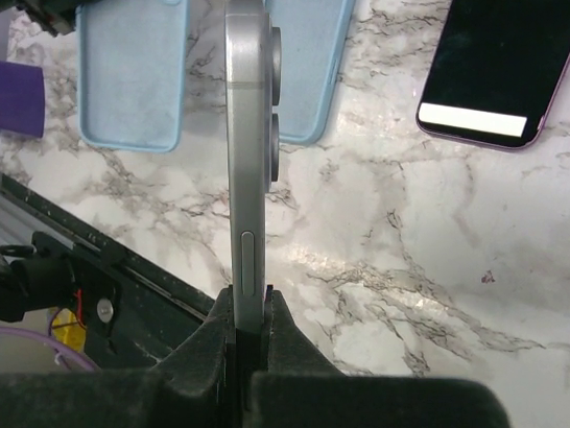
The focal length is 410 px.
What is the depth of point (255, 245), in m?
0.10
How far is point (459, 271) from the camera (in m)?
0.26
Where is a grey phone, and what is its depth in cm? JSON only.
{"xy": [246, 182], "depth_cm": 8.9}
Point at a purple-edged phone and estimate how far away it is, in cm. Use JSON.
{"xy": [504, 62], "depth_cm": 22.8}
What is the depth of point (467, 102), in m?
0.24
